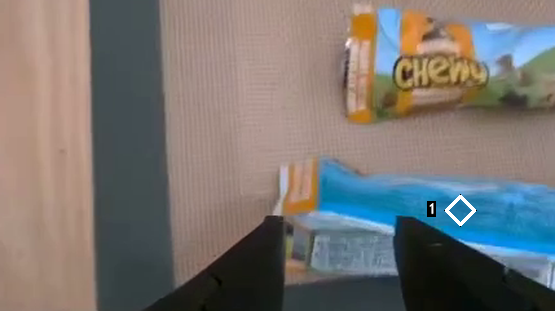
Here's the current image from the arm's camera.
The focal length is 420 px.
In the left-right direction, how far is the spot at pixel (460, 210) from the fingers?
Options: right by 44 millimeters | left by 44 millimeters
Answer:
right by 44 millimeters
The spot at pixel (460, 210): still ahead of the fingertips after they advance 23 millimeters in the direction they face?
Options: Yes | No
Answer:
Yes
